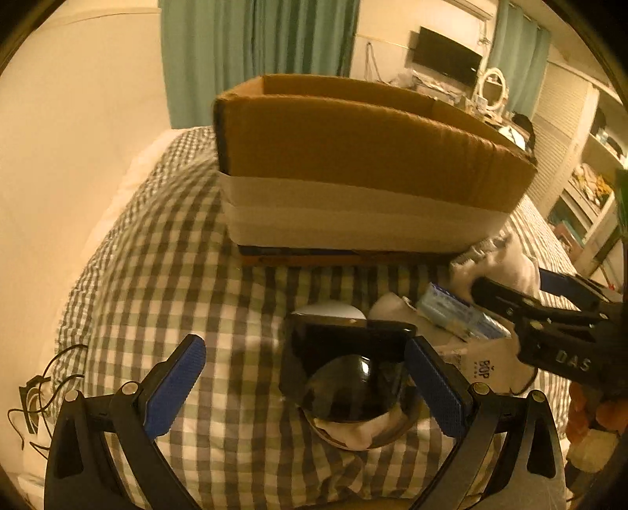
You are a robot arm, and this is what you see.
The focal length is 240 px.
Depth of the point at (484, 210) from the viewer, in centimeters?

~11.8 centimeters.

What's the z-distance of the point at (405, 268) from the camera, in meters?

~0.174 meters.

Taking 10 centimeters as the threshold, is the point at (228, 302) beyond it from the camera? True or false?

True.

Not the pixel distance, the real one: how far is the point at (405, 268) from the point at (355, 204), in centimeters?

~8.2 centimeters.

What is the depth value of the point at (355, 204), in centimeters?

~11.8 centimeters.

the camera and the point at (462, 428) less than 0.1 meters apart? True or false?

True.

